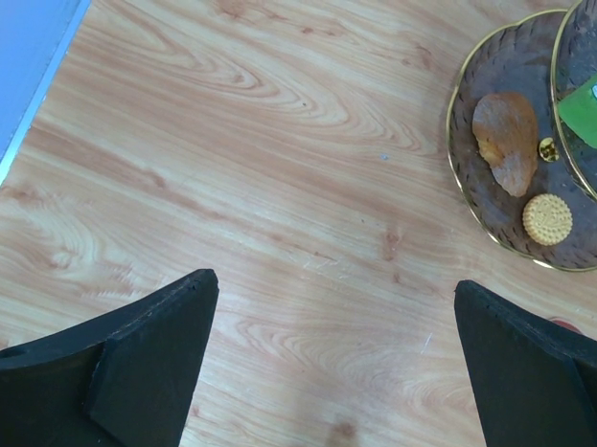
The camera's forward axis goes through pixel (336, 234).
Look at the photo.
pos of the brown pastry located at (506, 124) relative to cam, x forward, y right, z up, in mm

(373, 153, 99)

